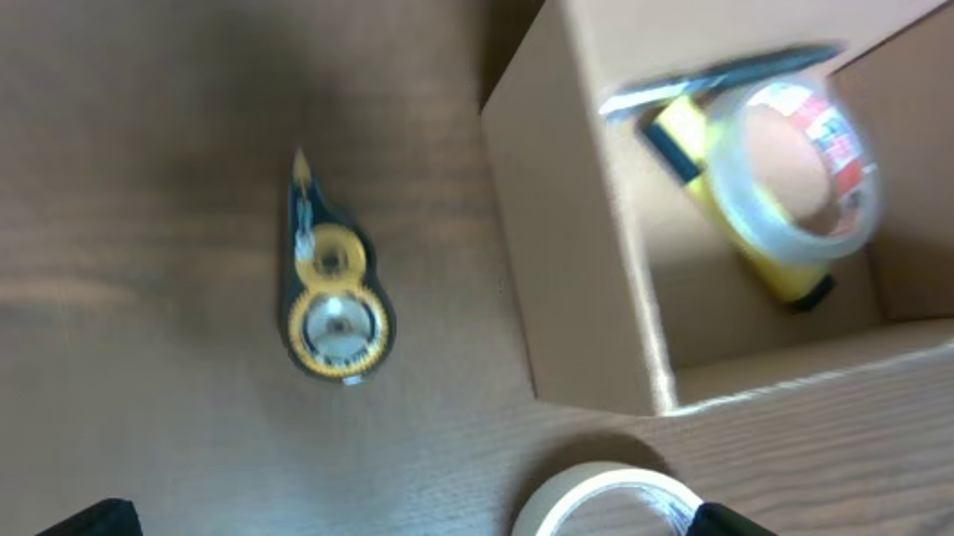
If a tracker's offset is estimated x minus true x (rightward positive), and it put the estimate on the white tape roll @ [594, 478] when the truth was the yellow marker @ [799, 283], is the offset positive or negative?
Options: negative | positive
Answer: negative
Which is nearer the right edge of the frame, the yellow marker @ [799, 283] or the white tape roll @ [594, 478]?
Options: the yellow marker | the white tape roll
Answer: the yellow marker
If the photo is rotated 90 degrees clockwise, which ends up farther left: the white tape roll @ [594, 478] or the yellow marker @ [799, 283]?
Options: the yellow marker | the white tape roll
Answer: the white tape roll
